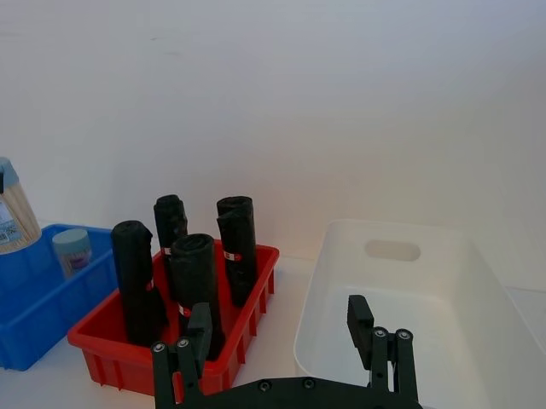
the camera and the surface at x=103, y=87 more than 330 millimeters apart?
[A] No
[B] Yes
B

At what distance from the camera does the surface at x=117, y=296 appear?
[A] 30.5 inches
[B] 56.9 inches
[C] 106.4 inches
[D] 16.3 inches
D

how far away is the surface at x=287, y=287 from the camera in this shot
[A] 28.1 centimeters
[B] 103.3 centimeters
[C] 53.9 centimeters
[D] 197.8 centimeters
C

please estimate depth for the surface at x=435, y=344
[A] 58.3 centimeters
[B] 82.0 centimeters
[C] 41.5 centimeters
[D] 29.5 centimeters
C

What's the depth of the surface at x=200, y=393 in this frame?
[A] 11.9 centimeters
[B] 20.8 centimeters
A

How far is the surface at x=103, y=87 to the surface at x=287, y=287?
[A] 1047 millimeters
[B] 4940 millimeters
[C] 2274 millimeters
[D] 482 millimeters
D

